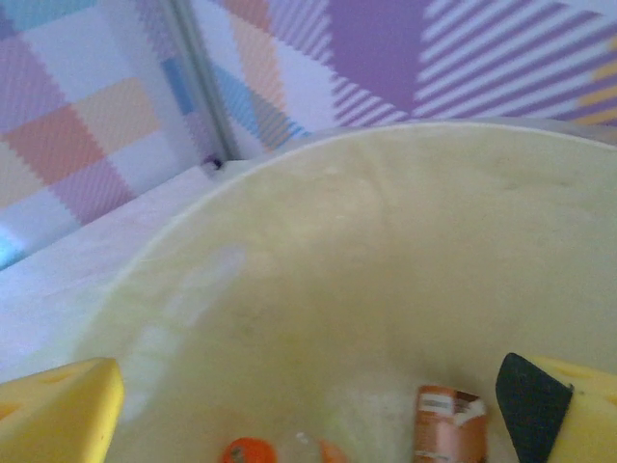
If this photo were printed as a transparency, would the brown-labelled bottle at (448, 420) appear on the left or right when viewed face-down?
left
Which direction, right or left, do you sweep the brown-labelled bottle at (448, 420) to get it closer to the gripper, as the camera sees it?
left
